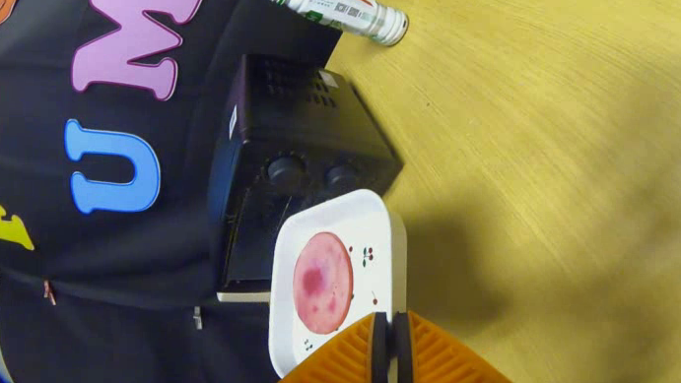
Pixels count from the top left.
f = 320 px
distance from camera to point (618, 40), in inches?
5.9 inches

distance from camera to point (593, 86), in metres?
0.176 metres

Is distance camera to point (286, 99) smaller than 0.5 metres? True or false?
True

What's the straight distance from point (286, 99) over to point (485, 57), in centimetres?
22.2 centimetres

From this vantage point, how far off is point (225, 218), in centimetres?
34.5 centimetres

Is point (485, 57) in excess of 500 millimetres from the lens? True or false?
False

